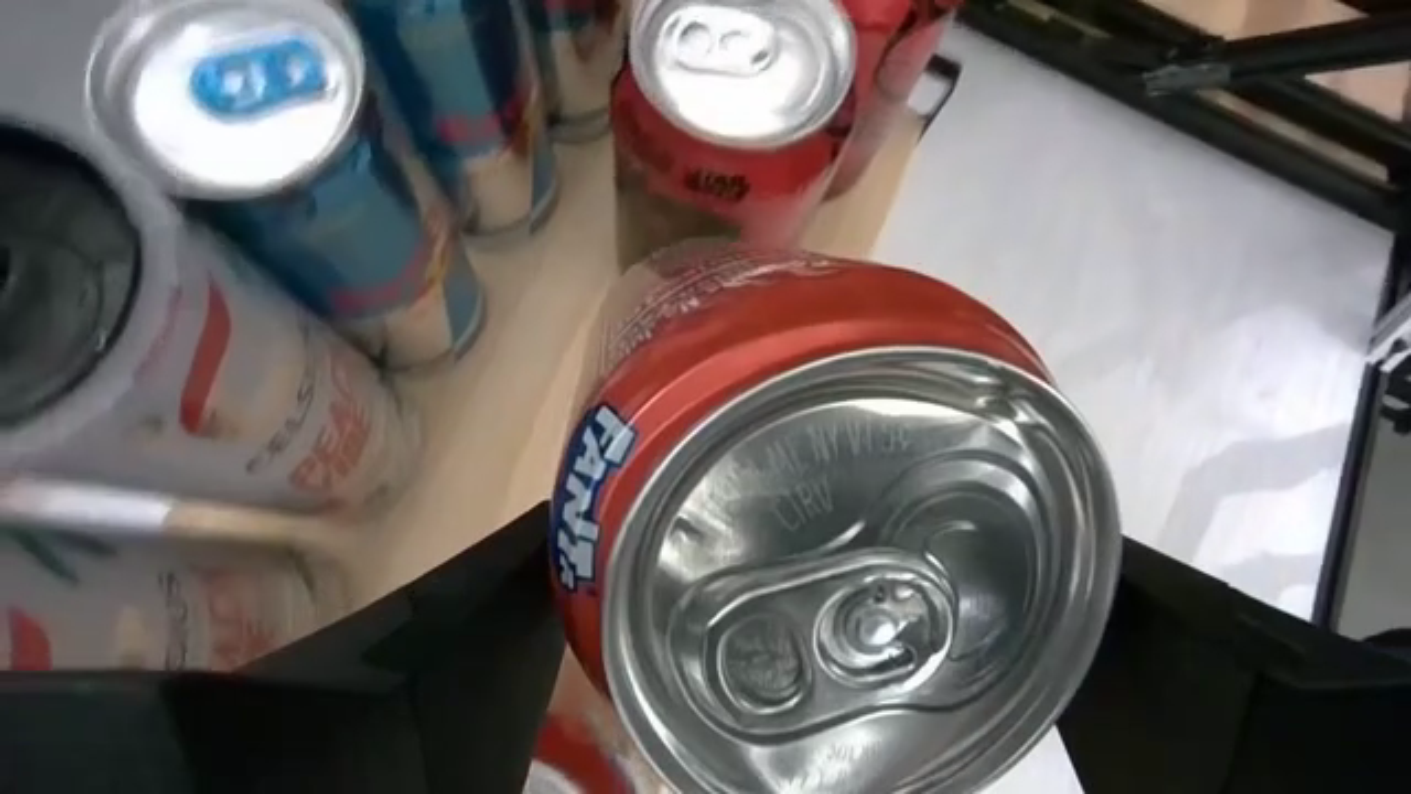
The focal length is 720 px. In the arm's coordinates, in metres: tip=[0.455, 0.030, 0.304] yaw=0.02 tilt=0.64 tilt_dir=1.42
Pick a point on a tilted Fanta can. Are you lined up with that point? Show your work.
Tilted Fanta can: pixel (838, 530)
Going straight down, the gripper lands at: (777, 528)
Error right in the image ≈ -0.002 m
Error up in the image ≈ -0.005 m
Image right, in the arm's axes = (cos(yaw), sin(yaw)) = (cos(0.02), sin(0.02)) = (1.000, 0.020)
Image up, in the arm's axes = (-sin(yaw), cos(yaw)) = (-0.020, 1.000)
Move = error right × image right + error up × image up = -0.002 × (1.000, 0.020) + (-0.005) × (-0.020, 1.000) = (-0.002, -0.005) m
Target = tip + move = (0.455, 0.030) + (-0.002, -0.005) = (0.453, 0.025) m
Distance to move = √((-0.002)² + (-0.005)²) = 0.005 m
Lined up (within 0.02 m)? 0.005 < 0.02, so yes
